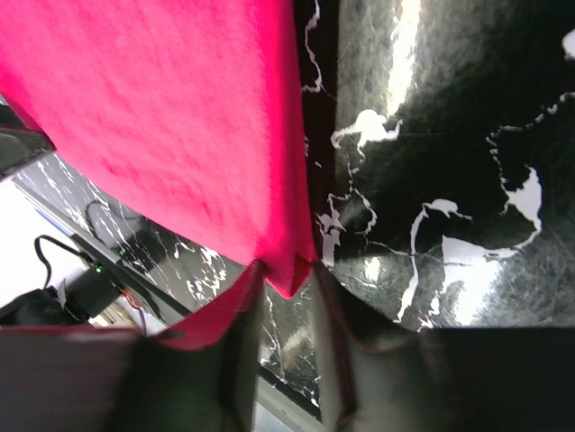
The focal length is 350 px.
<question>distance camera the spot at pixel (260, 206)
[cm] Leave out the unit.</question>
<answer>12.4</answer>
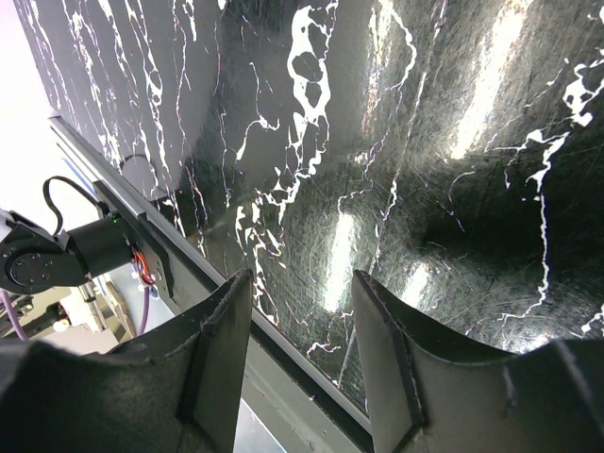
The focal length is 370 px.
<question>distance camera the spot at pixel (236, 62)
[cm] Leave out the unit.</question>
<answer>18.3</answer>
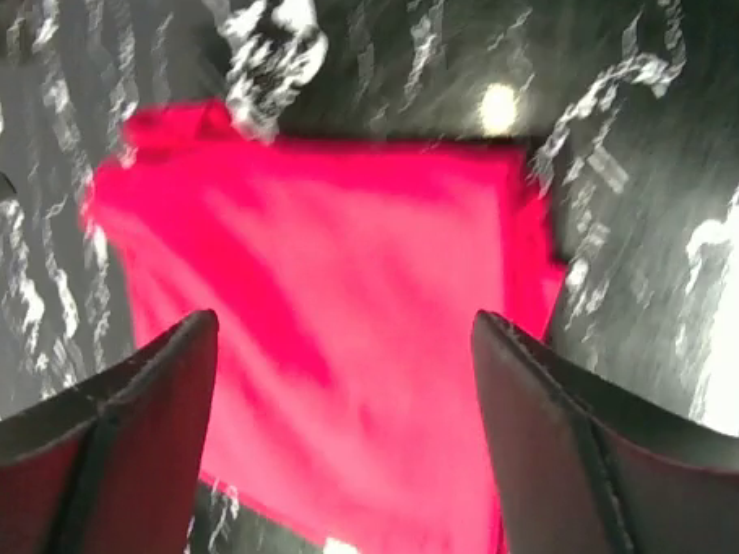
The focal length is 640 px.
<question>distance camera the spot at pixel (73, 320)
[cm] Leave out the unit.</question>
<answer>48.5</answer>
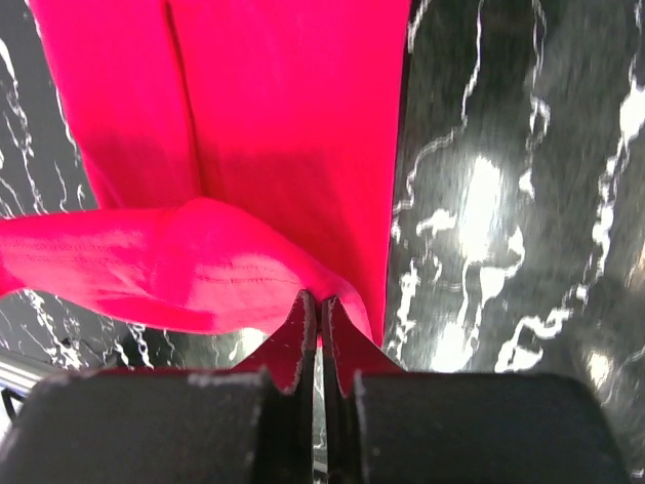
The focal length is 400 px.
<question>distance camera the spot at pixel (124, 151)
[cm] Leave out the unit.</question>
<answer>24.8</answer>
